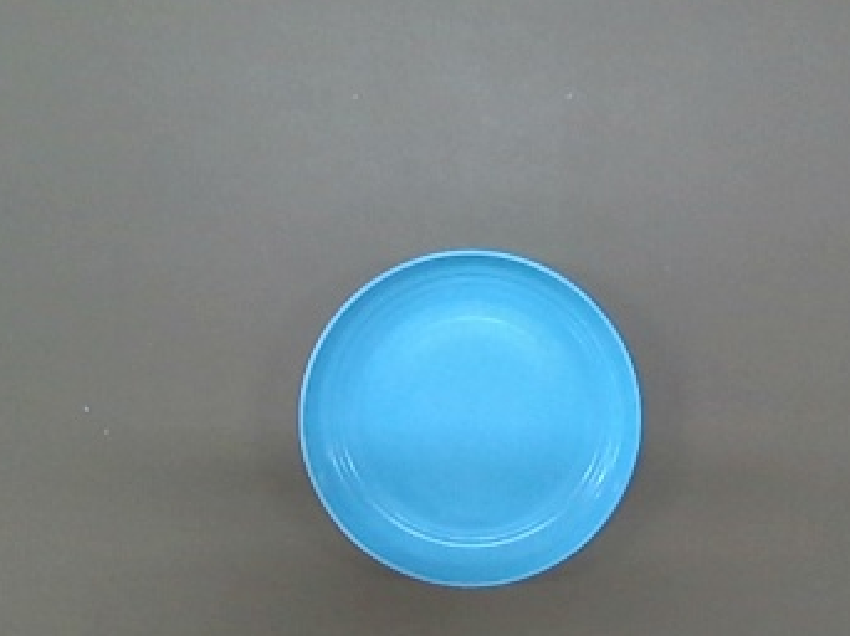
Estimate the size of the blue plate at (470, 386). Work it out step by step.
Actual size ≈ 19.5 cm
Edges: (301, 418), (639, 418)
Size in the image = 639 − 301 = 338 px
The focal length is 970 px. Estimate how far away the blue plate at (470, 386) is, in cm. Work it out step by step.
Distance = focal length × actual size / size in the image = 970 × 19.5 / 338 = 56.0 cm
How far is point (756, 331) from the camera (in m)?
0.580
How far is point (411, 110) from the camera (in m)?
0.564
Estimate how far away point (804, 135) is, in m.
0.571
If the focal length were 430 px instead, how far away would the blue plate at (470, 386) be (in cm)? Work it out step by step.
Distance = focal length × actual size / size in the image = 430 × 19.5 / 338 = 24.8 cm
